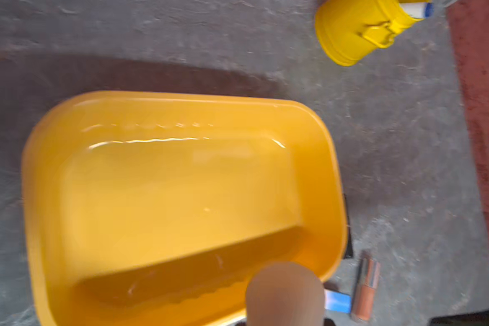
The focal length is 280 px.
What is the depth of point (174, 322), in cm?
20.7
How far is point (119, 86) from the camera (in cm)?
25.2
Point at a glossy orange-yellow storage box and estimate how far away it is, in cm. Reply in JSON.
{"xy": [176, 191], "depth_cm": 26.1}
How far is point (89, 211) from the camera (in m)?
0.222
